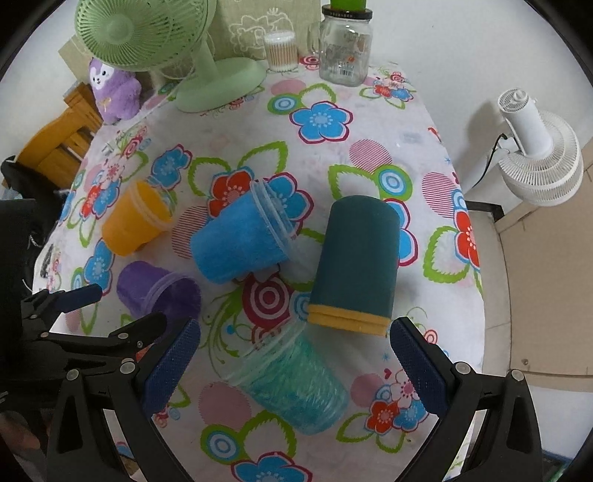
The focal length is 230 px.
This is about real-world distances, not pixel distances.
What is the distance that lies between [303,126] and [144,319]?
282 millimetres

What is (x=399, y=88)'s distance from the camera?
0.291m

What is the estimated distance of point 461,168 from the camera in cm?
64.6

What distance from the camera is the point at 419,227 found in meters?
0.220

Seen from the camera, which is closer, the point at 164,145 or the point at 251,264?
the point at 251,264

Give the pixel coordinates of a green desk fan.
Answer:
(166, 49)

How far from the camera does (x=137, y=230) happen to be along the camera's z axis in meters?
0.197

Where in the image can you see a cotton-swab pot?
[280,50]

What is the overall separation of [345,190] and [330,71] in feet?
0.733

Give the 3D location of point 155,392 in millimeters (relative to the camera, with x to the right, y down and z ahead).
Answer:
(-52, 52, 62)

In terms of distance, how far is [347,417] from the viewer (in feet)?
0.568

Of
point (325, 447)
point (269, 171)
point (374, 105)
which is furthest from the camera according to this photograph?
point (374, 105)

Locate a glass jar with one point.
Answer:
(344, 51)

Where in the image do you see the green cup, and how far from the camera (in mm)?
(292,374), 134 mm

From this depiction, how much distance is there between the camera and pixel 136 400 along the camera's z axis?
1.89 inches

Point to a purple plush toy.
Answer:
(112, 89)

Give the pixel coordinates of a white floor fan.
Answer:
(537, 162)

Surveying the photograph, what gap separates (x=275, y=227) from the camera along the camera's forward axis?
6.37 inches

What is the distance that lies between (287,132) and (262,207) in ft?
0.540

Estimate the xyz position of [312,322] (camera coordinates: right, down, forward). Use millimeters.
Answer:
(13, 50, 161)

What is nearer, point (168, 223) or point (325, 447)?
point (325, 447)

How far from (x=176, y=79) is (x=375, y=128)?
0.463 meters

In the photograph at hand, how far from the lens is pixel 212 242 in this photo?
6.82 inches
